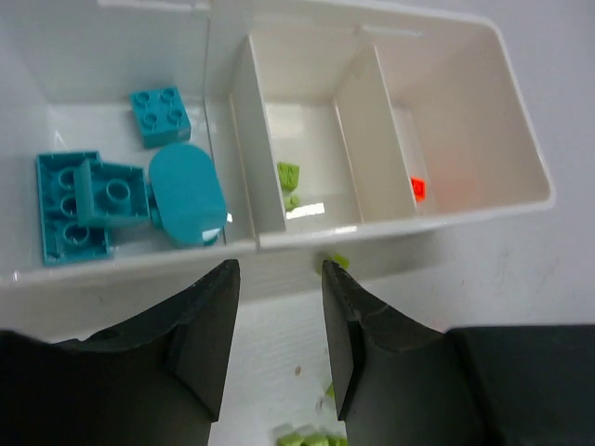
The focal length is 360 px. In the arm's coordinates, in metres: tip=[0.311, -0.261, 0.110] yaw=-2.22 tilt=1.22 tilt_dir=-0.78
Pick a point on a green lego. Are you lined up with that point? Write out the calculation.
Green lego: pixel (288, 171)
Going straight down, the gripper lands at: (242, 297)
Error right in the picture ≈ 0.026 m
Error up in the picture ≈ 0.086 m
Picture right, in the arm's axes = (cos(yaw), sin(yaw)) = (cos(-2.22), sin(-2.22)) = (-0.605, -0.797)
Picture up, in the arm's axes = (-sin(yaw), cos(yaw)) = (0.797, -0.605)
Move = error right × picture right + error up × picture up = 0.026 × (-0.605, -0.797) + 0.086 × (0.797, -0.605) = (0.053, -0.073) m
Target = tip + move = (0.311, -0.261) + (0.053, -0.073) = (0.364, -0.334) m
Length of the move = √(0.053² + (-0.073)²) = 0.090 m
Lined up (within 0.02 m)? 0.090 ≥ 0.02, so no
